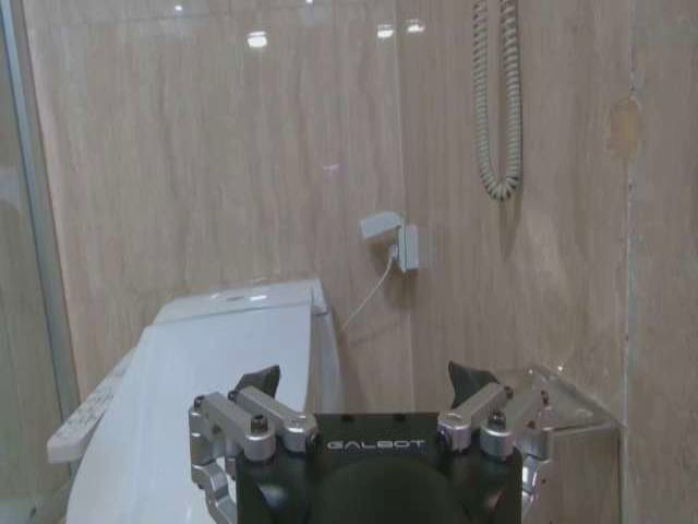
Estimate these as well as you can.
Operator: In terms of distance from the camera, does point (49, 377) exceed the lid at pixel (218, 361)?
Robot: yes
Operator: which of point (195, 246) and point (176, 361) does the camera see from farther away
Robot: point (195, 246)
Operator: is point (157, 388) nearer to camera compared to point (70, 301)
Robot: yes
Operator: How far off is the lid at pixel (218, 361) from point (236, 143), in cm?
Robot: ~59.4 cm
